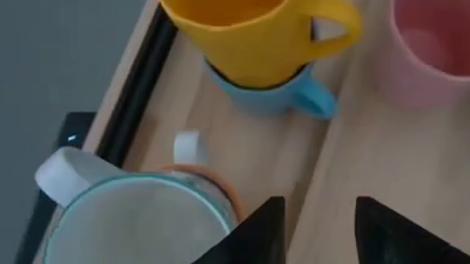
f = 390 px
Pulling a string tight with the white handle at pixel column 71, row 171 as the anchor and the pink mug at pixel column 461, row 16 as the far end, which way does it stretch in the image, left or right? right
If the pink mug at pixel column 461, row 16 and the white mug at pixel column 143, row 220 were lined up directly in front of the lens without changing how far each is from it, which would be at least partly hidden, the pink mug at pixel column 461, row 16 or the white mug at pixel column 143, row 220? the pink mug
For the longest reach from an image edge to the white handle, should the arm enter from the right or left edge? right
Suppose the image were accidentally flipped horizontally. Would the pink mug at pixel column 461, row 16 then show up to the right or left of the white mug at pixel column 143, row 220? left
At a constant speed, which of the pink mug at pixel column 461, row 16 or the white handle would the camera reach later if heading straight for it? the pink mug
